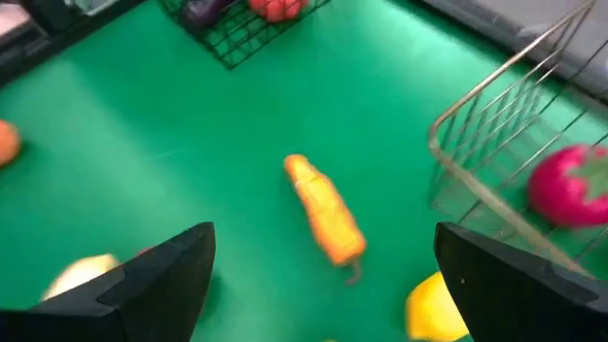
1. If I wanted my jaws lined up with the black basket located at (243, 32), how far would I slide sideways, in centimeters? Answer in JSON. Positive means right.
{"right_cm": -9.3}
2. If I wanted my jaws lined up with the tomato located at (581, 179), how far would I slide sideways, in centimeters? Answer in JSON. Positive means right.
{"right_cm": 20.6}
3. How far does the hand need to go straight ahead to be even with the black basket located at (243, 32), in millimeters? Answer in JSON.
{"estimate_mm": 402}
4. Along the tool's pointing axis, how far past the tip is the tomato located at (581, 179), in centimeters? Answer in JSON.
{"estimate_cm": 14.6}
